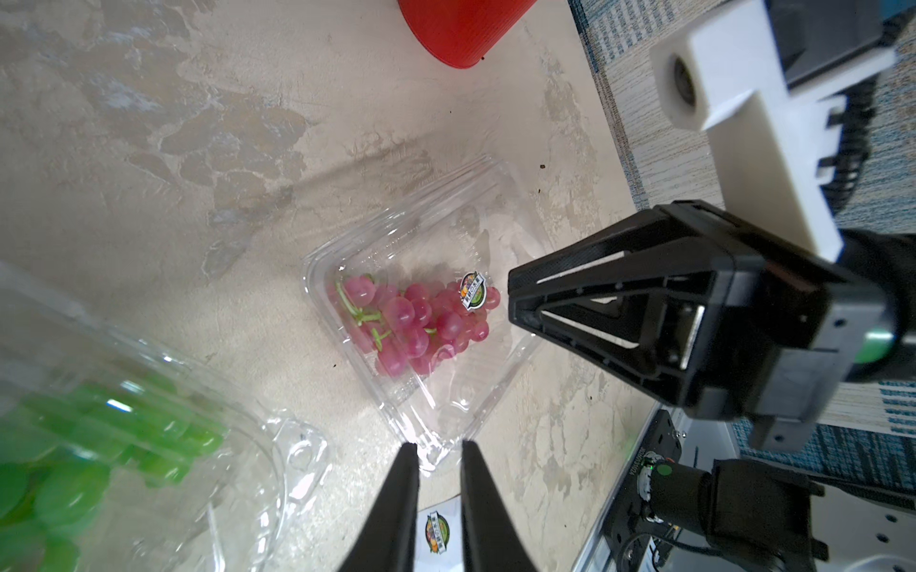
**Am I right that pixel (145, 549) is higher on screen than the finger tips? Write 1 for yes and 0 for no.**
0

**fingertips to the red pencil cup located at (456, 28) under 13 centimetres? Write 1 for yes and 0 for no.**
0

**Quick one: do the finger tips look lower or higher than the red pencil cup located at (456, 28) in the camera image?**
lower

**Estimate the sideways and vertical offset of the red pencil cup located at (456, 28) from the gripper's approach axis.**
right 1.2 centimetres, up 14.2 centimetres

